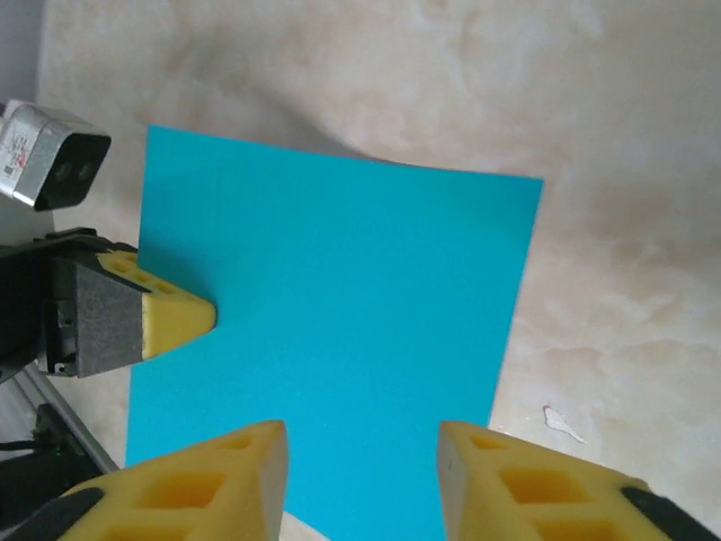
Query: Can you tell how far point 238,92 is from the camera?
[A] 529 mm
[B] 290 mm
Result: B
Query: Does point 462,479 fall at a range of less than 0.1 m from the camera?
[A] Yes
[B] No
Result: A
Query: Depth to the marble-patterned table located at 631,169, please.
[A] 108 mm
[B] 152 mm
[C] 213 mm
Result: B
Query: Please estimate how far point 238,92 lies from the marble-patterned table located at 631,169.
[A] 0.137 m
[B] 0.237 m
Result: B
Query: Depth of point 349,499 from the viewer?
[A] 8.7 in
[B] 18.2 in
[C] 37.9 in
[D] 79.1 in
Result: A
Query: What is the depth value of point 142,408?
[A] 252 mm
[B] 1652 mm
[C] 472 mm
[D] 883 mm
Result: A
